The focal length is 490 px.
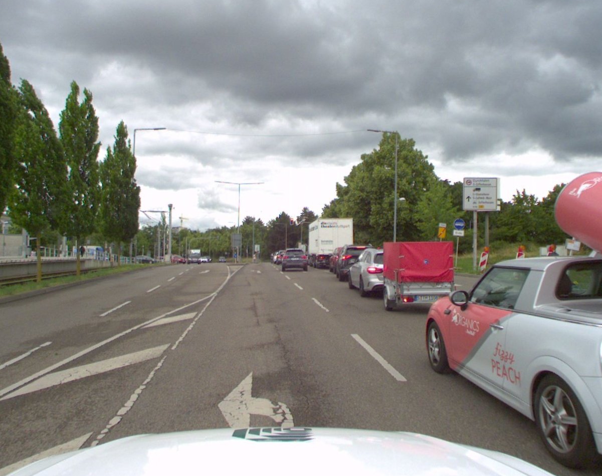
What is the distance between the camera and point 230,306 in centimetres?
1217

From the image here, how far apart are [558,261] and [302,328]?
17.9 ft

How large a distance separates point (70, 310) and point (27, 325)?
81.3 inches

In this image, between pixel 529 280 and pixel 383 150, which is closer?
pixel 529 280

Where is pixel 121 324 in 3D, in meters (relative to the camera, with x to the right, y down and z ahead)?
(-3.56, 1.68, 9.29)

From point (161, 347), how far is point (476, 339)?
458 cm

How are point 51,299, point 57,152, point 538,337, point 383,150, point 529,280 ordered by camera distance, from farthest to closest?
1. point 383,150
2. point 57,152
3. point 51,299
4. point 529,280
5. point 538,337

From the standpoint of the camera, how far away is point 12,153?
46.8 feet

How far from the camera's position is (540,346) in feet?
12.2

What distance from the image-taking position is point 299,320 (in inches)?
392

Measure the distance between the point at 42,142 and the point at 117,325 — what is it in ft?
42.9

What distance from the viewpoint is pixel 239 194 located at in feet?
226

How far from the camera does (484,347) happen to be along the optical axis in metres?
4.61

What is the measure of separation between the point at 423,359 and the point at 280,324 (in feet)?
11.5

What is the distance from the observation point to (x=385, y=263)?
12.7 meters

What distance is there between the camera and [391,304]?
11.4 m

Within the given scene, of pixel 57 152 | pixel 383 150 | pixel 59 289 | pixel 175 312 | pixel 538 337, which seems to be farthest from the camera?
pixel 383 150

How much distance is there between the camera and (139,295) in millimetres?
14854

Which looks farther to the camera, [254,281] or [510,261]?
[254,281]

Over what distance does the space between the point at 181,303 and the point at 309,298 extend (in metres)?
3.65

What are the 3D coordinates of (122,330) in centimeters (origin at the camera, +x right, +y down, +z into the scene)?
(-329, 168, 864)

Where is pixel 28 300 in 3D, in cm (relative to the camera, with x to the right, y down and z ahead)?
(-817, 184, 1389)

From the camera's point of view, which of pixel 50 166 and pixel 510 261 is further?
pixel 50 166
